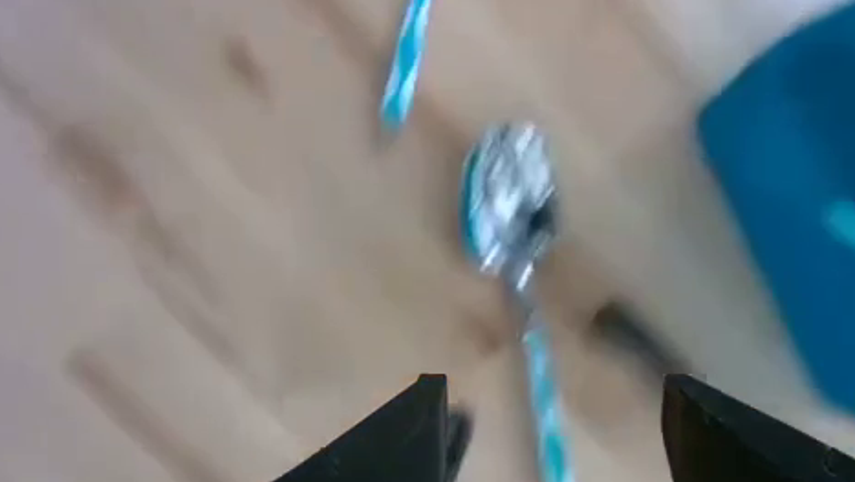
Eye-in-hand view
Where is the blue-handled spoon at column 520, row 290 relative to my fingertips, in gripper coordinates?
0.7 centimetres left, 3.0 centimetres down and 14.9 centimetres forward.

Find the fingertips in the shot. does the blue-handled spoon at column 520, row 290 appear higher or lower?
Higher.

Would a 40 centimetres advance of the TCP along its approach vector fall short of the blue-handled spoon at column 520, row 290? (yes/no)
No.

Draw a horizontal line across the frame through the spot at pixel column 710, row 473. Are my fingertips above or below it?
Above.

